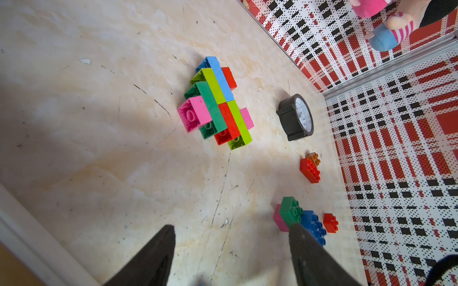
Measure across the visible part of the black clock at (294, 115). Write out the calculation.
Real size ≈ 9.9 cm
Edges: (287, 98), (304, 137)
Size in pixels = √((304 - 287)² + (137 - 98)²) = 43 px
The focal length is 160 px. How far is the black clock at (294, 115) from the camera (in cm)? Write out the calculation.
Distance = focal length · real size / size in pixels = 160 · 9.9 / 43 = 36.8 cm
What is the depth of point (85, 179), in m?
0.130
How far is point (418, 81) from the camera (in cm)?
60.2
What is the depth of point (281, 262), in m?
0.268
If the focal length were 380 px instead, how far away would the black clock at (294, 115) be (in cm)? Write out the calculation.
Distance = focal length · real size / size in pixels = 380 · 9.9 / 43 = 87.5 cm
